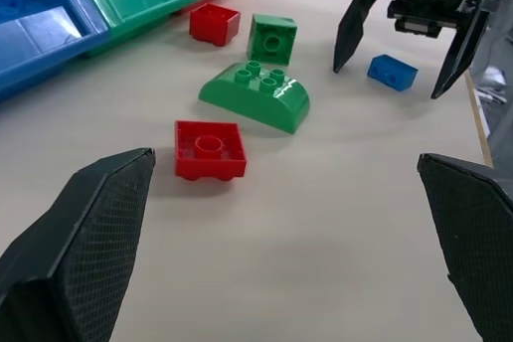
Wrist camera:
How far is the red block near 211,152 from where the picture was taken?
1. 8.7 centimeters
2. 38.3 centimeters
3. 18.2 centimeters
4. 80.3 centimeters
3.
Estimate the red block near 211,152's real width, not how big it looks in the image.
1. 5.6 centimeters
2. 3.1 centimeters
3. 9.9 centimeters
2.
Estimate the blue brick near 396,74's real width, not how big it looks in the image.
2.1 centimeters
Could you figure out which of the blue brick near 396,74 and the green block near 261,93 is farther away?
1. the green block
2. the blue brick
2.
